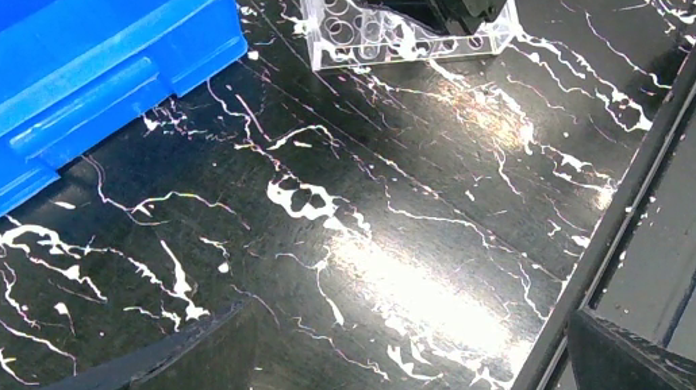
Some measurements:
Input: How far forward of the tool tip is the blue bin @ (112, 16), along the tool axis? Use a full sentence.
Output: Depth-wise, along the approach, the blue bin @ (112, 16) lies in front of the fingers by 22.8cm.
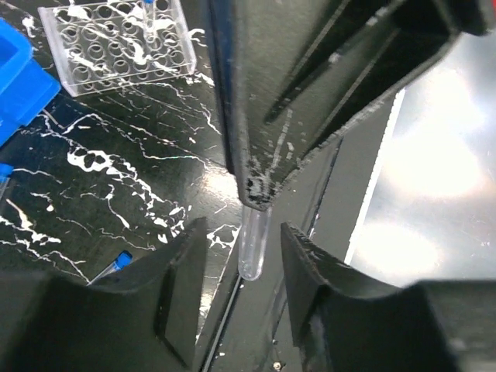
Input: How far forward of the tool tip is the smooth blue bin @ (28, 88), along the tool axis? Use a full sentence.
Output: Depth-wise, along the approach, the smooth blue bin @ (28, 88) lies in front of the fingers by 15.9cm.
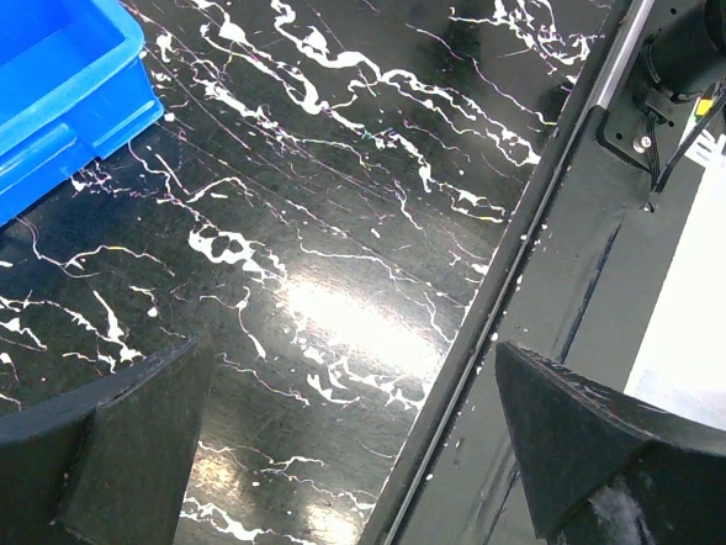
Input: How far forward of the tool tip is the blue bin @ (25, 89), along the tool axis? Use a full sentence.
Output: Depth-wise, along the approach, the blue bin @ (25, 89) lies in front of the fingers by 21.8cm.
